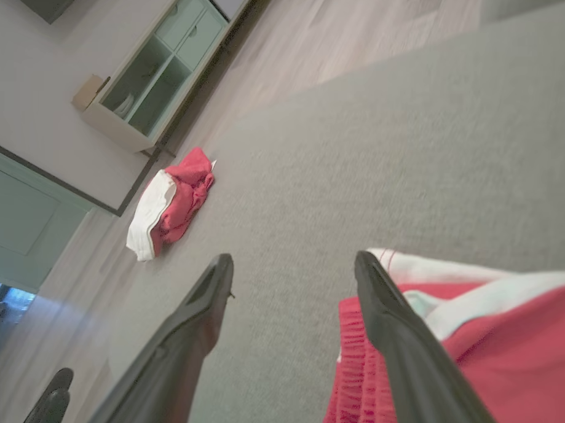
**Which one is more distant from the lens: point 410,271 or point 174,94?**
point 174,94

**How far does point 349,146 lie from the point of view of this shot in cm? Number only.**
28.5

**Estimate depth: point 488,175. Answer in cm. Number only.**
18.0

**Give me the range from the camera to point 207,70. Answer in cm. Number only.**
246.1

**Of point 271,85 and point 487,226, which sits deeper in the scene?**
point 271,85

